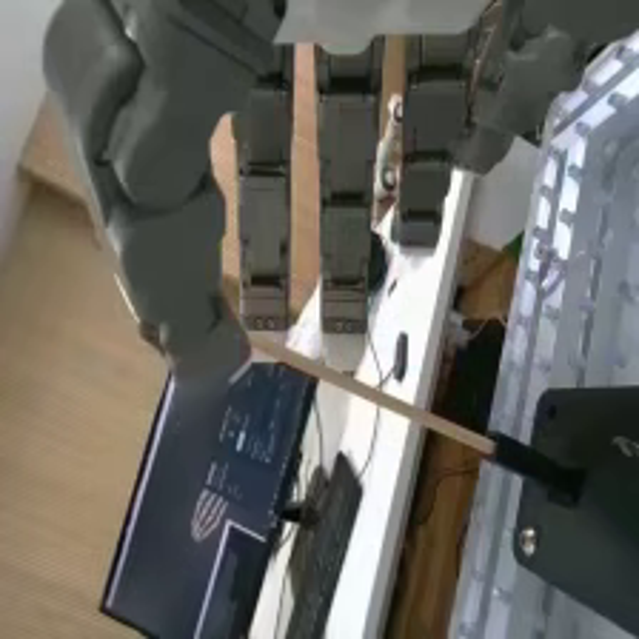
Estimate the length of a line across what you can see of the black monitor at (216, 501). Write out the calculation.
Actual size ≈ 31.7 cm
Edge pixels: (137, 478), (277, 519)
Size in pixels = √((277 − 137)² + (519 − 478)²) = 146 px
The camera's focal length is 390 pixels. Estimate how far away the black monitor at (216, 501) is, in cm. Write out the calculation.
Distance from the camera = focal length × actual size ÷ size in pixels = 390 × 31.7 ÷ 146 = 84.7 cm
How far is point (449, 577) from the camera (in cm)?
147.1
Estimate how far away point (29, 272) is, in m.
2.37
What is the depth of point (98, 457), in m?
2.33
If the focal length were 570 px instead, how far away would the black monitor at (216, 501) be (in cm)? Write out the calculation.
Distance from the camera = focal length × actual size ÷ size in pixels = 570 × 31.7 ÷ 146 = 123.8 cm
